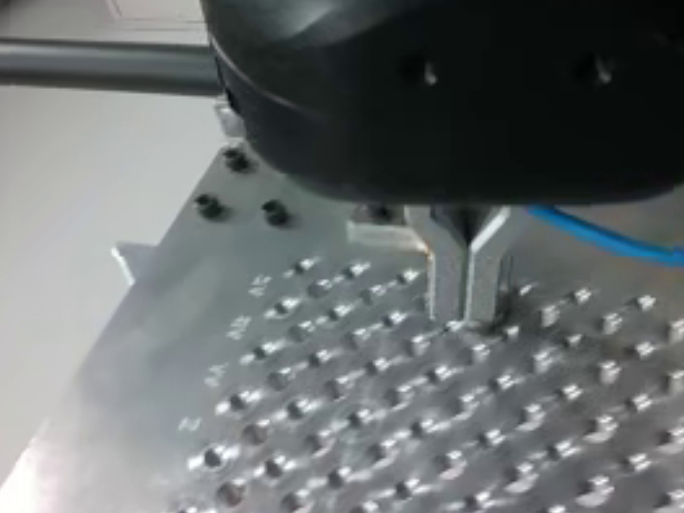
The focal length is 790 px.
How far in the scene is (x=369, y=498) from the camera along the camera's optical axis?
0.734ft

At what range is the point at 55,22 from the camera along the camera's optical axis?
6.365ft

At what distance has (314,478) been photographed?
232 mm

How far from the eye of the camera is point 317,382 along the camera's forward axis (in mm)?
256

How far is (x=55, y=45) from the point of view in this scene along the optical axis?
499 millimetres

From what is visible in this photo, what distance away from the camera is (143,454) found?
250 millimetres

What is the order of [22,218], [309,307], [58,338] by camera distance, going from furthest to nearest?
[22,218] → [58,338] → [309,307]

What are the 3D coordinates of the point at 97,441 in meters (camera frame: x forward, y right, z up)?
(0.257, -0.077, -0.059)

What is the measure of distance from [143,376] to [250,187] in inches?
3.78

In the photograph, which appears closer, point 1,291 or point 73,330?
point 73,330

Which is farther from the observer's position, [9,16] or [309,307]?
[9,16]

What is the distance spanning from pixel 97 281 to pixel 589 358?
1.201 m

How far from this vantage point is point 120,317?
294 millimetres

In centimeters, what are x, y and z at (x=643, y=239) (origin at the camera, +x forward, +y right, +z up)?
(27.3, 10.7, 0.6)

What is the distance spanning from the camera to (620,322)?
9.83 inches

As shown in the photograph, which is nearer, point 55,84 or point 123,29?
point 55,84

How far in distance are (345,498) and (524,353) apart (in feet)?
0.237

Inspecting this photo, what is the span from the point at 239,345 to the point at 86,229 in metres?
1.236

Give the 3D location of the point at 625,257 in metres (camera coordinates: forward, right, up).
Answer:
(0.269, 0.099, 0.000)

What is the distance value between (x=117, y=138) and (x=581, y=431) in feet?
4.912

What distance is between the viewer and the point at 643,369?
0.775 ft

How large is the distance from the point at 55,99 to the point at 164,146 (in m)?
0.342

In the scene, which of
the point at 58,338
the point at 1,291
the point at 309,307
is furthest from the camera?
the point at 1,291
